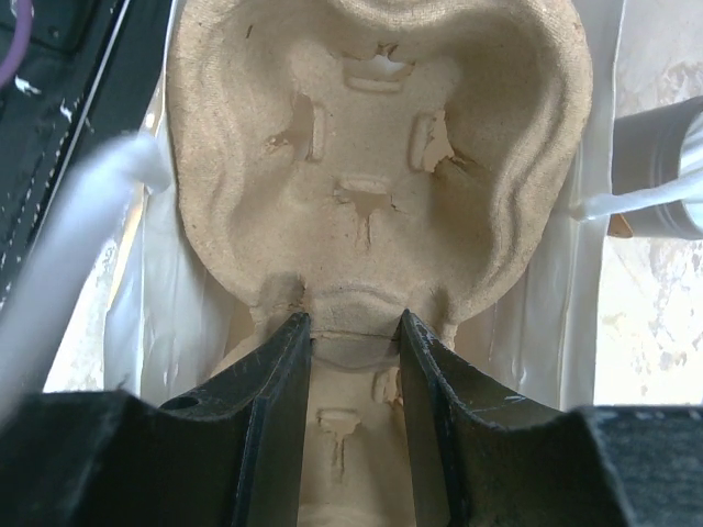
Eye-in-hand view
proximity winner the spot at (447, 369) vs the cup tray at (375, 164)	the spot at (447, 369)
